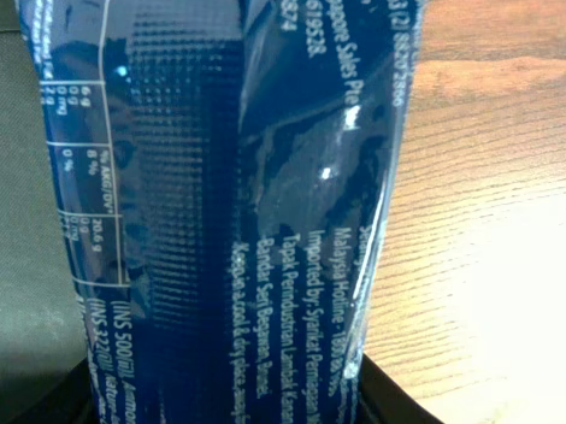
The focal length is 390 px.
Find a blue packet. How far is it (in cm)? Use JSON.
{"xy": [223, 98], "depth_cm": 5.1}
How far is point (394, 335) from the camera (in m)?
0.213
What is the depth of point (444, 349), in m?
0.224
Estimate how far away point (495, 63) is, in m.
0.188
